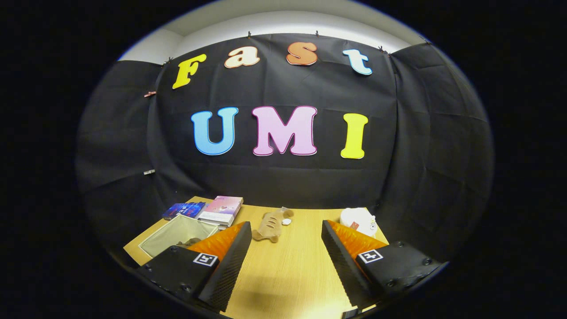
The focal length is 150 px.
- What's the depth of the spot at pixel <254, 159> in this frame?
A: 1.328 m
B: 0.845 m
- B
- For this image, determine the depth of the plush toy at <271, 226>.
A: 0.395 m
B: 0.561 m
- B
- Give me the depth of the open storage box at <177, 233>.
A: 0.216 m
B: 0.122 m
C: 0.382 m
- C
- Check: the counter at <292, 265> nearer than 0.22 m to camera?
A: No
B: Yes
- A
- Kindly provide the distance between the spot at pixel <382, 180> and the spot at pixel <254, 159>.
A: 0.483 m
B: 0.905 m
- B
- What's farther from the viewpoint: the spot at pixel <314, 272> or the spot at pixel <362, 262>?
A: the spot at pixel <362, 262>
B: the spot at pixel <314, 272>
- B
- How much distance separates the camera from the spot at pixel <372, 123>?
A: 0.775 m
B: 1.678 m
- A
